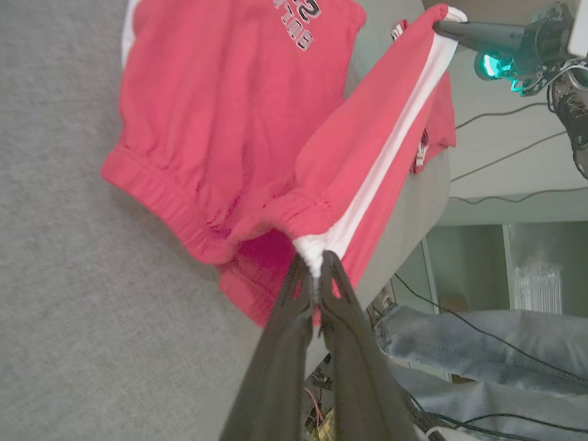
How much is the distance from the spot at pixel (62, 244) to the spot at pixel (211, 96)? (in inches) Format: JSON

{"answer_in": 4.3}

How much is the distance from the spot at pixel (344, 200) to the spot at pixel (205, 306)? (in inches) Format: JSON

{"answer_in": 4.9}

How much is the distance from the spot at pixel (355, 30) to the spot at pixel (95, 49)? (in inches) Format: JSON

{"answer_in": 9.6}

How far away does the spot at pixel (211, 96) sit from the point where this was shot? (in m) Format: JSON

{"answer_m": 0.182}

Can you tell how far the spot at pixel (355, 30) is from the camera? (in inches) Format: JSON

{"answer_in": 12.0}

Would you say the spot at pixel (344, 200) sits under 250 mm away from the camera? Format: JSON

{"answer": true}

